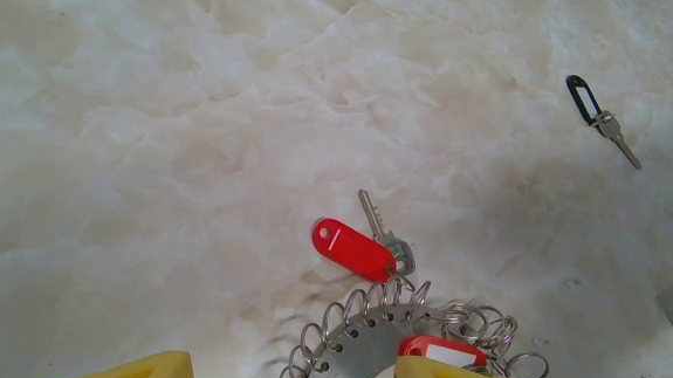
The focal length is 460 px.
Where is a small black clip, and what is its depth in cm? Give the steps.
Location: (575, 82)
Edges: (572, 75), (596, 122)
Apparent size = sqrt((596 - 572)**2 + (122 - 75)**2) = 53 px
Physical size ~ 4.4 cm
Depth = focal length * physical size / apparent size = 460 * 4.4 / 53 = 38.2 cm
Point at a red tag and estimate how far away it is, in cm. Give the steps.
Location: (338, 242)
Edges: (313, 228), (393, 273)
Apparent size = sqrt((393 - 313)**2 + (273 - 228)**2) = 92 px
Physical size ~ 4.9 cm
Depth = focal length * physical size / apparent size = 460 * 4.9 / 92 = 24.5 cm
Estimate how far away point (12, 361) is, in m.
0.182
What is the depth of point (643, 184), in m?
0.352
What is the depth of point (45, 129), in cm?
22.1
